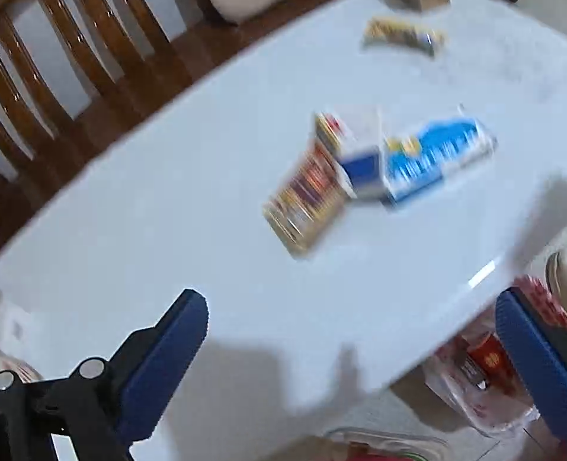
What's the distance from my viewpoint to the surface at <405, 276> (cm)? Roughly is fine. 29 centimetres
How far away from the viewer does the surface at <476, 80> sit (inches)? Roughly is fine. 14 inches
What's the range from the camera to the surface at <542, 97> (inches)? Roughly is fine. 12 inches
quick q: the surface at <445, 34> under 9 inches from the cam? no
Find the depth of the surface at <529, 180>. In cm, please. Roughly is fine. 28 centimetres
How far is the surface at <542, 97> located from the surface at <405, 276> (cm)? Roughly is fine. 25 centimetres
